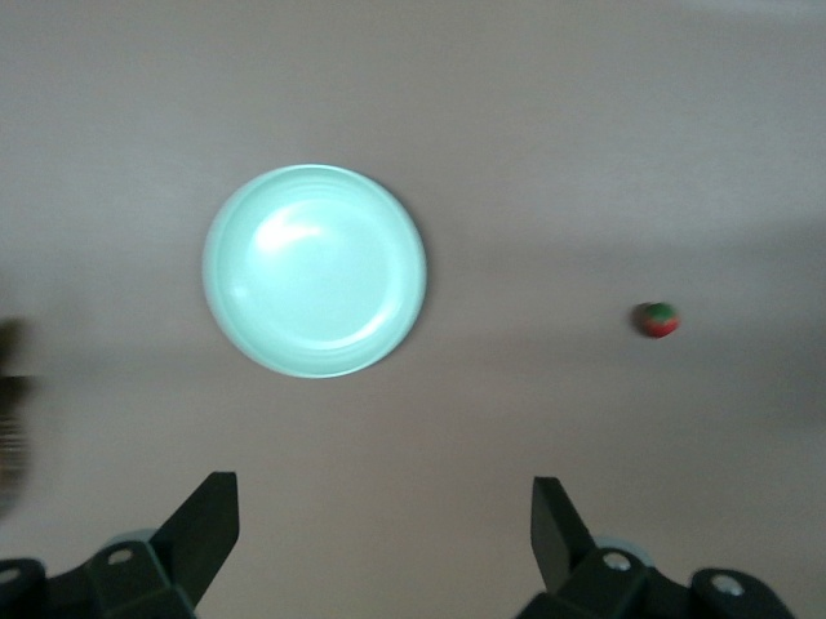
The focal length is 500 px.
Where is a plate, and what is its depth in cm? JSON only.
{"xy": [315, 271], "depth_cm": 48.2}
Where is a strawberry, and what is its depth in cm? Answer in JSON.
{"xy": [656, 320], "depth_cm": 49.1}
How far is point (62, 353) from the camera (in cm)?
49.9
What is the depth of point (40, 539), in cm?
53.4
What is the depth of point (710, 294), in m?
0.505
